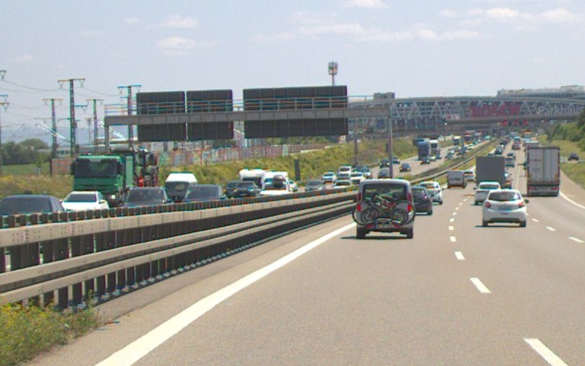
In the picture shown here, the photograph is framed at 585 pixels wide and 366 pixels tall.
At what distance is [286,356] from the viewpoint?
2305 centimetres

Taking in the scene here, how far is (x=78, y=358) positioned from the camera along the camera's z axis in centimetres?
2258

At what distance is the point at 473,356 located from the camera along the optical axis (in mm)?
23223

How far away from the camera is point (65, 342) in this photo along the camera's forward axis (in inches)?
918

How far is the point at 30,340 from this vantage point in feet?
70.0

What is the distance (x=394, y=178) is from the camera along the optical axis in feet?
247

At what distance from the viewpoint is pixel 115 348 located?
23.8 meters

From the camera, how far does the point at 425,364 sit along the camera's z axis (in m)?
22.0

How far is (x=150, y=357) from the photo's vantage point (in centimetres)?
2266
